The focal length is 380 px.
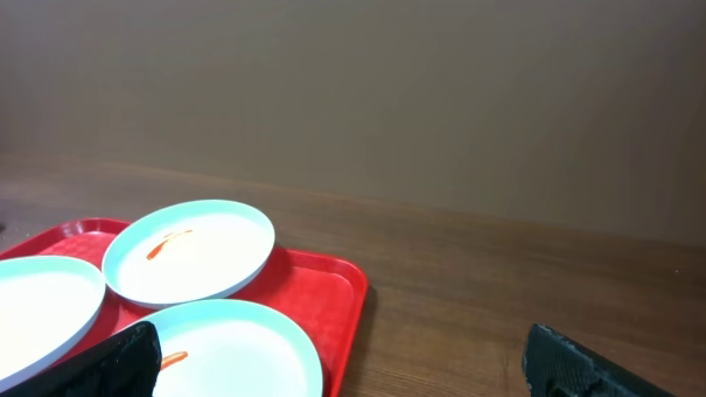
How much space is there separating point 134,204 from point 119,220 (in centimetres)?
5.0

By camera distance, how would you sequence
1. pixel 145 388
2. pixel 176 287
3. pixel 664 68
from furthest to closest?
1. pixel 664 68
2. pixel 176 287
3. pixel 145 388

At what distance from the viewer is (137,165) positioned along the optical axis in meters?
0.721

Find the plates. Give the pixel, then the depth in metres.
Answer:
(188, 250), 0.435 metres

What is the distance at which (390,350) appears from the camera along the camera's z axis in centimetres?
33.8

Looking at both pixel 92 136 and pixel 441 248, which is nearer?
pixel 441 248

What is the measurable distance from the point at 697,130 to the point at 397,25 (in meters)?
0.414

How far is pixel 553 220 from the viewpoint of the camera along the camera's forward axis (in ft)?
1.931

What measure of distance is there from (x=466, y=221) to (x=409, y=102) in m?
0.201

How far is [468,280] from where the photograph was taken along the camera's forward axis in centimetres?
44.5

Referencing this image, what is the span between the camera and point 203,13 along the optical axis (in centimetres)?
57.5

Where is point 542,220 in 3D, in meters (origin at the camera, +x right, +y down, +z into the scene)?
(0.293, 0.034, 0.593)

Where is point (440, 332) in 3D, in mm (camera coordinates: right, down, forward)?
(84, 128, 364)

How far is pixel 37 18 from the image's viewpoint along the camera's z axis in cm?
64.0

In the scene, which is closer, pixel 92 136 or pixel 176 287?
pixel 176 287

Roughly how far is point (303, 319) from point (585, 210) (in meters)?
0.457

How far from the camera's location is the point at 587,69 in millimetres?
498

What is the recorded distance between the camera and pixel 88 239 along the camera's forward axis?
465 mm
